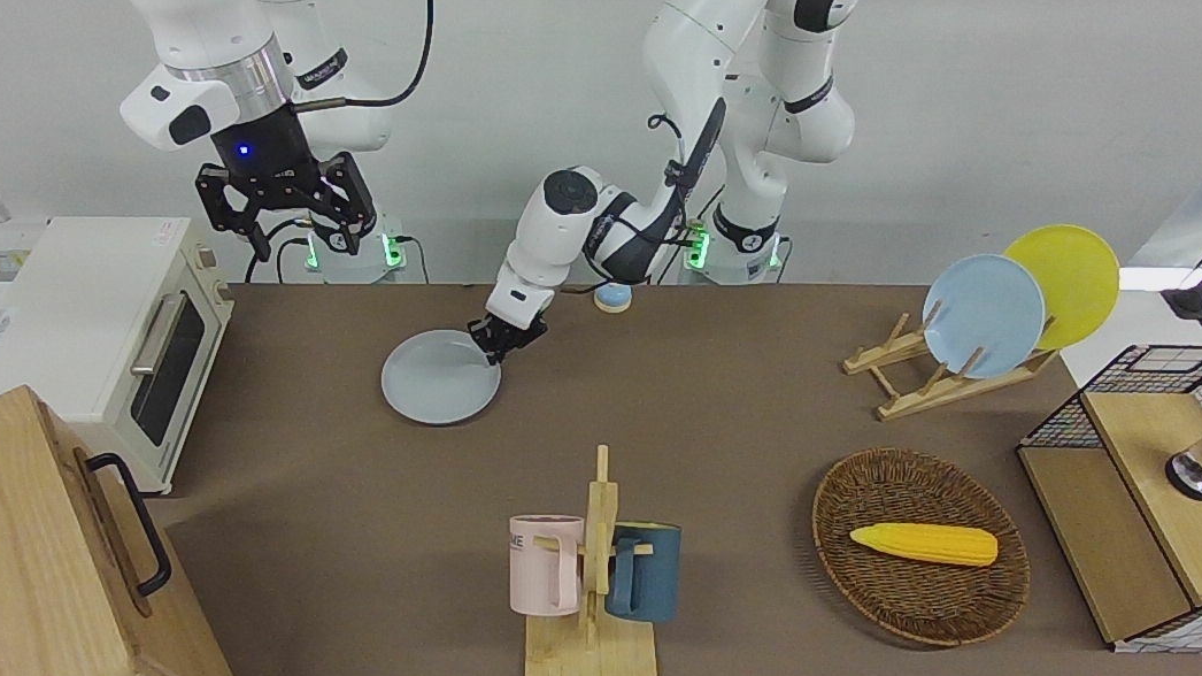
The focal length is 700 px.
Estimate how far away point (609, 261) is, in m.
0.95
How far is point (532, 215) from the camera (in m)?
0.87
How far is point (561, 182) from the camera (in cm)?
86.2
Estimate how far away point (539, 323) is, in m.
1.09
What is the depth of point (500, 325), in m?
1.04
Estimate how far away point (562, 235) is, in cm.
87.1
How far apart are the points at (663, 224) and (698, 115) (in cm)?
13.6
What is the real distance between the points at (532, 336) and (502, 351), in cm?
5.4
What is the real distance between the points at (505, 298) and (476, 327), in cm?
12.1
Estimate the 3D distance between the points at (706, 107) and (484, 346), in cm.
45.3
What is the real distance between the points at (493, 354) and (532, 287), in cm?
19.8
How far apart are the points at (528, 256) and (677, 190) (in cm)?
21.0
